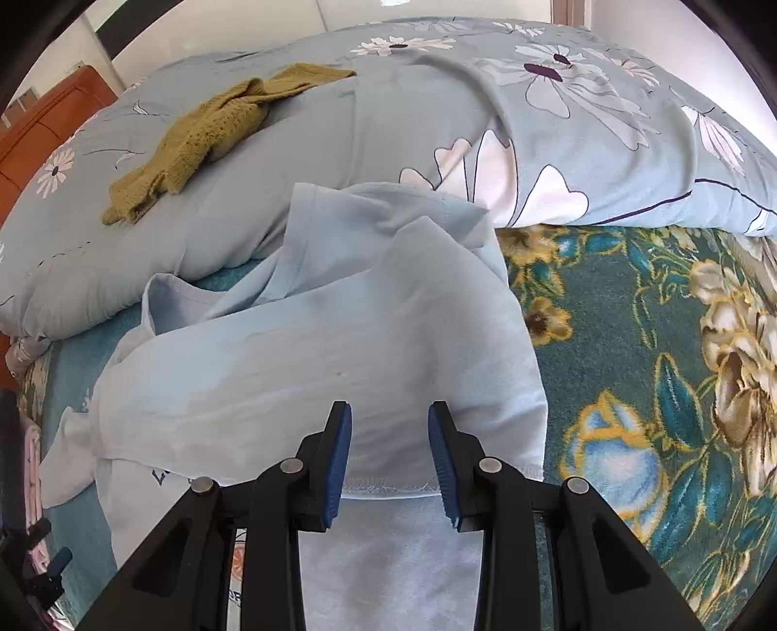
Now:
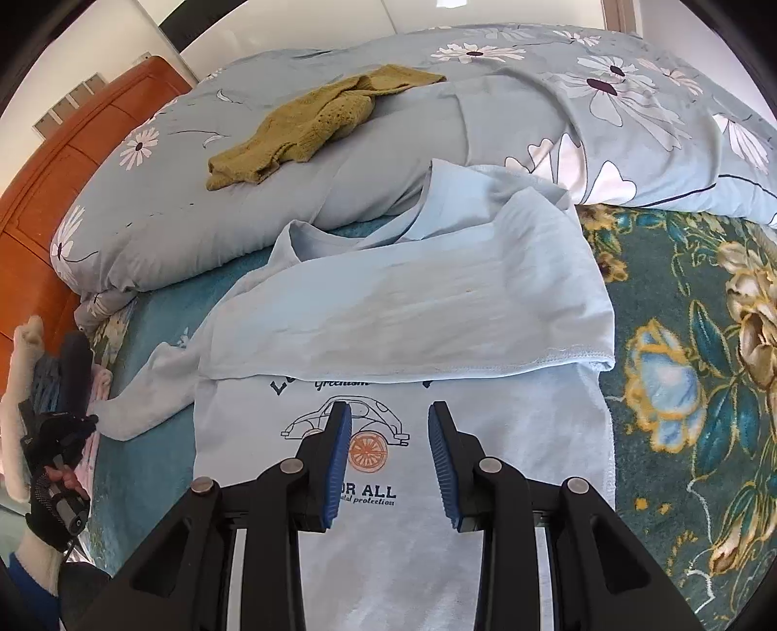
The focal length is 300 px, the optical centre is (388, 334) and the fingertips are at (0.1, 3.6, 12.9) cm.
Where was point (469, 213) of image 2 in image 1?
[345, 254]
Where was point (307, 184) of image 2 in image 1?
[172, 224]
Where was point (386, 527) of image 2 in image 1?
out of view
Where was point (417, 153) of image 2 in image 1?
[289, 174]
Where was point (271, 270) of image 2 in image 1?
[136, 339]
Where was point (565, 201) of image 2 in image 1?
[481, 230]
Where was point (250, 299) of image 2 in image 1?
[121, 373]
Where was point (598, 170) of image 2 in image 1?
[534, 178]
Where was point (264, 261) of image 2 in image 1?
[139, 319]
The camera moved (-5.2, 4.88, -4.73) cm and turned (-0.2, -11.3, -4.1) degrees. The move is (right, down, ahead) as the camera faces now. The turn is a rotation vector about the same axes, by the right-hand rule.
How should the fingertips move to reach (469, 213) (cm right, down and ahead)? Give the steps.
Match in image 1: (345, 254)
Lens distortion: too large to triangulate
Depth by eye ≈ 20.9 cm
Right of the camera ≈ 6.2 cm
Down from the camera ≈ -9.2 cm
From the fingertips = (right, down, depth) − fingertips = (6.2, -9.2, 20.9) − (0.1, 3.6, 12.9) = (6.1, -12.8, 8.0) cm
Would closing now pinch that exact spot? no
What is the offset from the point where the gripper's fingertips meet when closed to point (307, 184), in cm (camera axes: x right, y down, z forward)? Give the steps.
Match in image 1: (172, 224)
Lens distortion: too large to triangulate
Depth by eye ≈ 27.0 cm
Right of the camera ≈ -8.2 cm
Down from the camera ≈ -15.3 cm
From the fingertips = (right, down, depth) − fingertips = (-8.2, -15.3, 27.0) − (0.1, 3.6, 12.9) = (-8.3, -18.9, 14.1) cm
Would closing now pinch that exact spot? no
